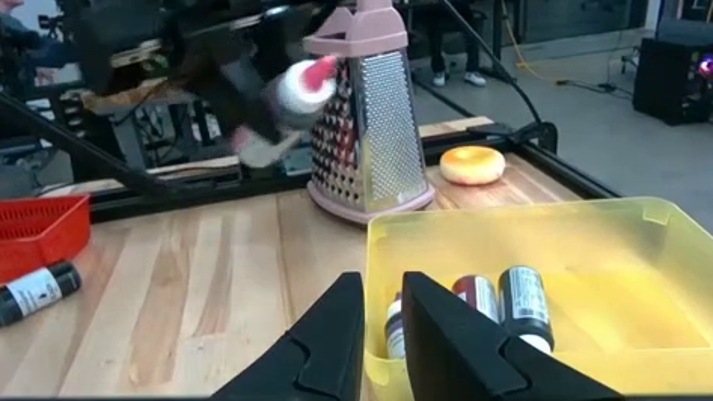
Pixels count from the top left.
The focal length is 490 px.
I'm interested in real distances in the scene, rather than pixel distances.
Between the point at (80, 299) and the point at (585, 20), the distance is 193.4 in.
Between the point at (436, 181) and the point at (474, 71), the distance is 154.1 in.
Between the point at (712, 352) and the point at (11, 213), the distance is 27.5 in.
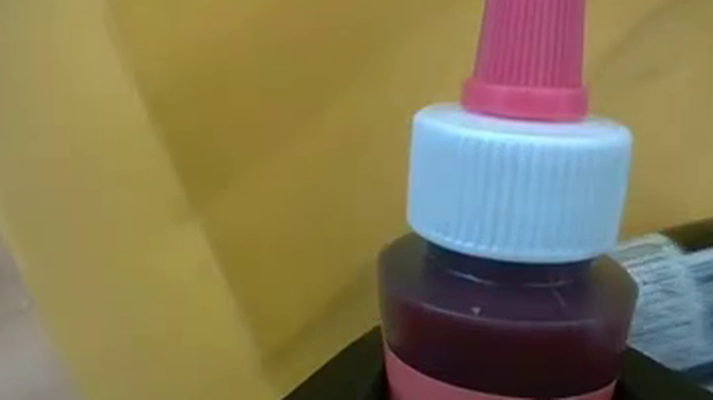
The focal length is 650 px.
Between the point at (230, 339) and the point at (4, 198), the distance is 2.5 in.
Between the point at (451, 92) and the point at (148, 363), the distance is 4.0 in.
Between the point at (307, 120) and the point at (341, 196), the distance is 0.8 in.
